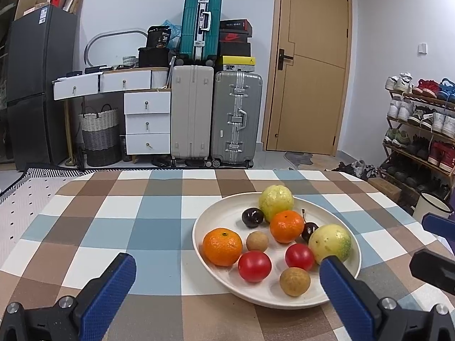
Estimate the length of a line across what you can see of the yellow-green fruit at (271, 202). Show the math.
Real size ≈ 5.4 cm
Opposite edges: (260, 209), (290, 192)
Apparent size = √((290 − 260)² + (209 − 192)²) = 34 px
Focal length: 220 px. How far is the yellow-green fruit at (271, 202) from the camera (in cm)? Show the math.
Depth = focal length × real size / apparent size = 220 × 5.4 / 34 = 34.9 cm
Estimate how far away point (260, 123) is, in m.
2.365
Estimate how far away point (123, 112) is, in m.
1.768
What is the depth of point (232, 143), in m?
1.816
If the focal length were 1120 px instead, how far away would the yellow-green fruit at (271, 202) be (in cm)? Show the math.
Depth = focal length × real size / apparent size = 1120 × 5.4 / 34 = 177.9 cm
